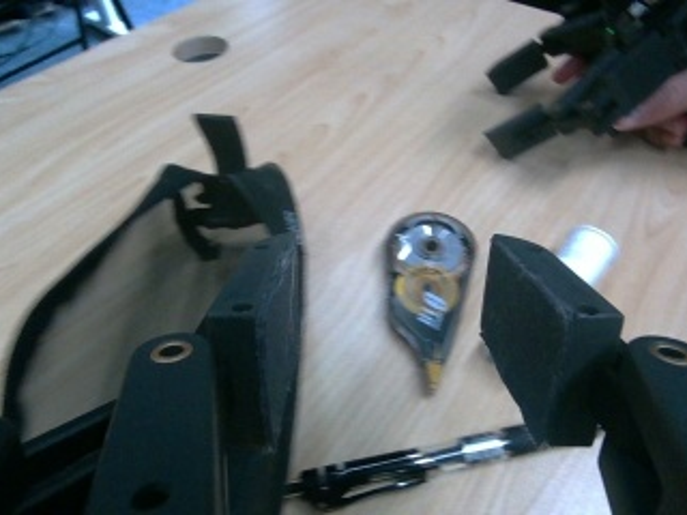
Of point (331, 56) and point (211, 365), the one nearer the lens is point (211, 365).
The image puts the correction tape located at (426, 286) at a depth of 23.3 cm.
Relative to the camera, the black pouch located at (220, 228) sits at a depth of 24.9 cm.
The distance separating point (569, 204) and point (211, 365) is roughly 27.2 cm.
